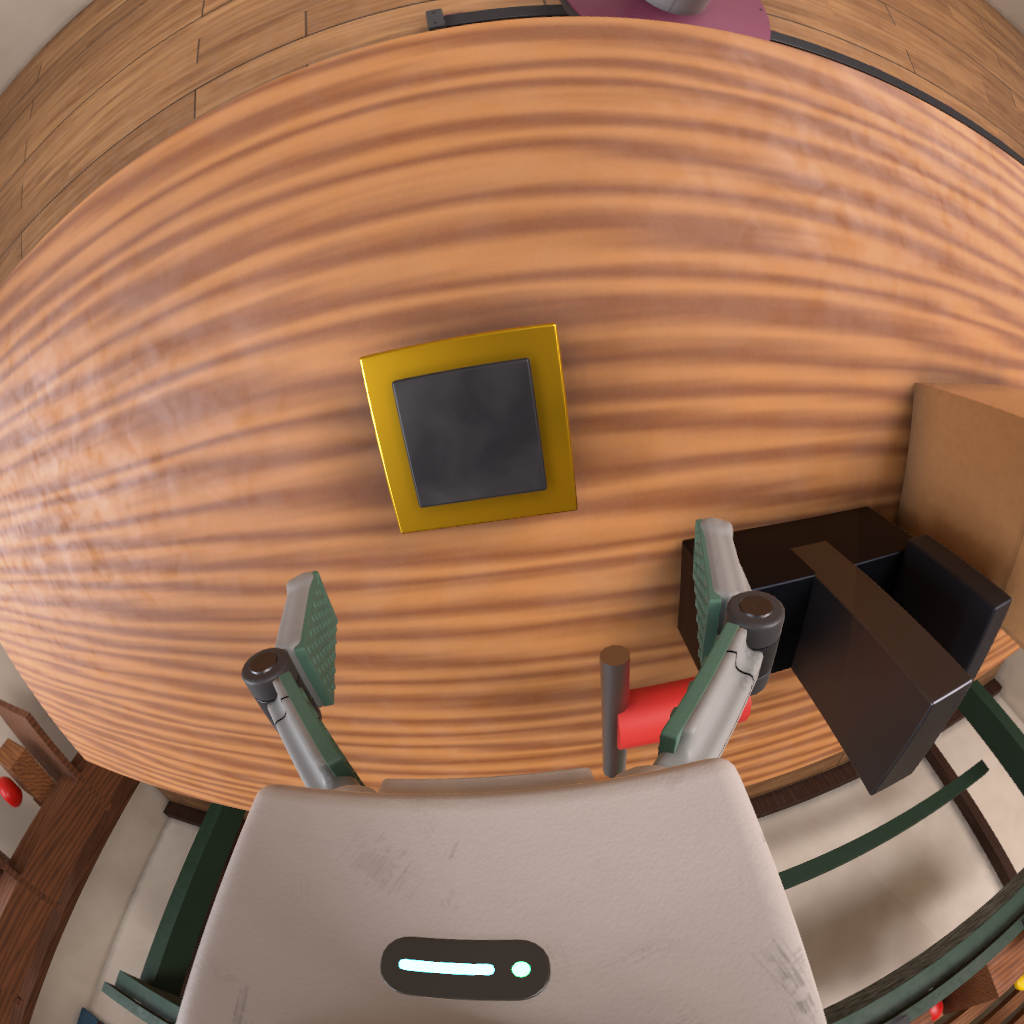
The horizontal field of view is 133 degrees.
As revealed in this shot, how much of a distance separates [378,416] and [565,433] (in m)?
0.11

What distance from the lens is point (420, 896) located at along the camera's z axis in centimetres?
3.8

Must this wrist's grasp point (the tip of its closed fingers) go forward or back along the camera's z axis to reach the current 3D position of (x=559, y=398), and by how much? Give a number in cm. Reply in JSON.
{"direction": "forward", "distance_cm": 7.7}

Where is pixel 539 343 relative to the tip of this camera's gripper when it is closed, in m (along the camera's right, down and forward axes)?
(0.017, -0.112, 0.065)

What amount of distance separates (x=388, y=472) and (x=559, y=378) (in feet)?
0.36

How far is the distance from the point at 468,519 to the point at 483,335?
10.7 centimetres

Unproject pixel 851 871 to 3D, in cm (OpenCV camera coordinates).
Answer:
(177.1, 187.5, 124.0)

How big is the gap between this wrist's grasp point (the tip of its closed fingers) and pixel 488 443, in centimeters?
10.3

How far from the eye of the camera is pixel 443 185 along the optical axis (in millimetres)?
226

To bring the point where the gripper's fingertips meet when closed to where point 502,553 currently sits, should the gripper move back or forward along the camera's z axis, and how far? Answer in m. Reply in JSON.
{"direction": "forward", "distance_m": 0.174}

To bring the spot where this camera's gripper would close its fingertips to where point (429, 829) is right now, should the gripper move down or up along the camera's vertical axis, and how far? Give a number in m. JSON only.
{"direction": "down", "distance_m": 0.020}

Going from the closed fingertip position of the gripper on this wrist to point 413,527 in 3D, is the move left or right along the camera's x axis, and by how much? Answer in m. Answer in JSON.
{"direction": "left", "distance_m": 0.058}

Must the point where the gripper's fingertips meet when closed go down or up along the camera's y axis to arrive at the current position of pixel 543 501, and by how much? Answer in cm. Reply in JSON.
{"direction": "up", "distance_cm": 2.9}

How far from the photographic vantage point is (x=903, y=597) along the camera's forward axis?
0.805ft

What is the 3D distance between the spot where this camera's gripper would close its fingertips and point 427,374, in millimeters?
126

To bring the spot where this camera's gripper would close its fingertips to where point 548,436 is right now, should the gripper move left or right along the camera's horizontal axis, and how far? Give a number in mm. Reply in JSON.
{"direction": "right", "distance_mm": 23}

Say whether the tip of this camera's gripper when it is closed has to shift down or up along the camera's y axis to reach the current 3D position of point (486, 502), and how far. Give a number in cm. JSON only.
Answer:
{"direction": "up", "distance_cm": 2.9}

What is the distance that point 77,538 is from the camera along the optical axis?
1.075 ft

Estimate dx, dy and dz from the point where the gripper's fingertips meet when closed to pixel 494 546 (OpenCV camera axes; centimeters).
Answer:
(-1.1, 0.3, 17.2)

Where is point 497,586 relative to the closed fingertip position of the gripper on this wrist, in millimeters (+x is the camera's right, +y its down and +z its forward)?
(-9, 36, 186)
